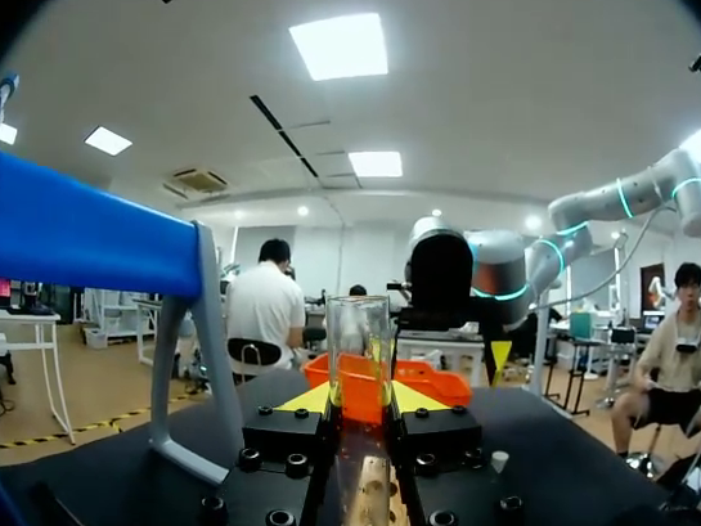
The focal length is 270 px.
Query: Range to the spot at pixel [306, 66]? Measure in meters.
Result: 1.58 meters
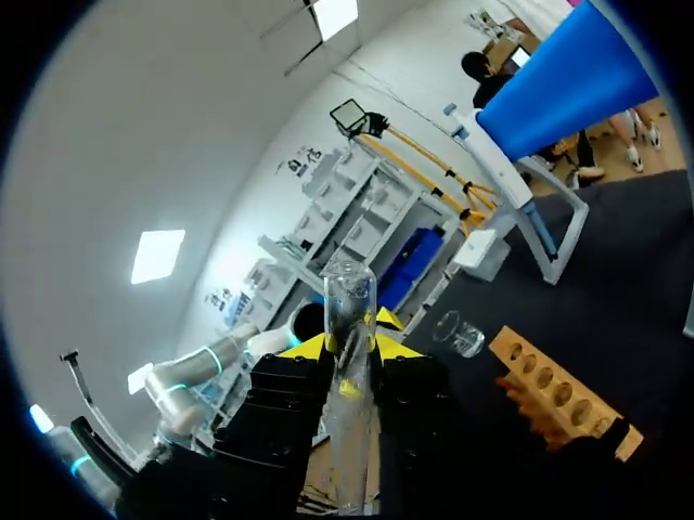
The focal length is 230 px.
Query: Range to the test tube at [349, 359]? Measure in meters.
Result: 0.10 meters
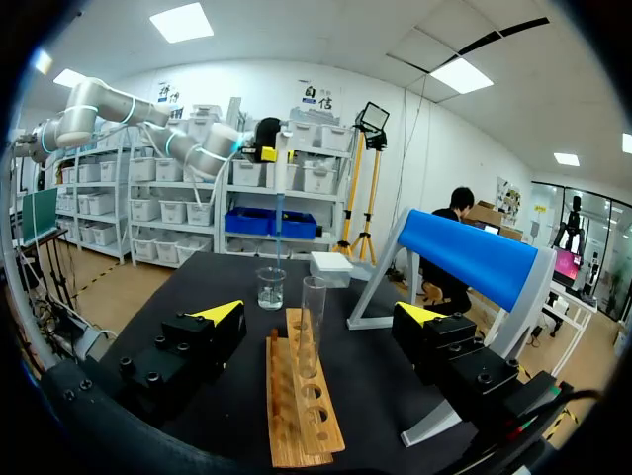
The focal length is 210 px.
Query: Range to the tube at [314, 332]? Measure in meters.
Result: 0.19 meters
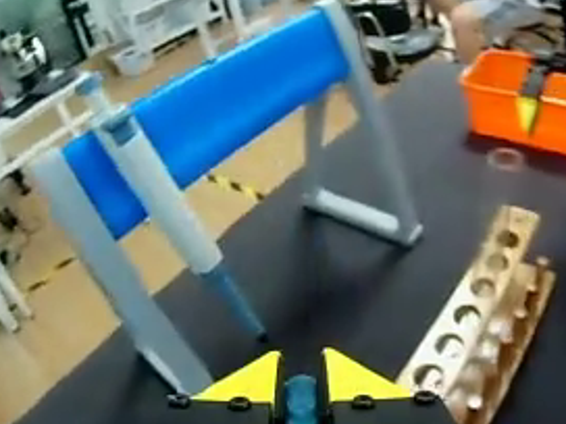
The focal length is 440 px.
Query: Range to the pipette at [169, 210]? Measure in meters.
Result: 0.27 meters
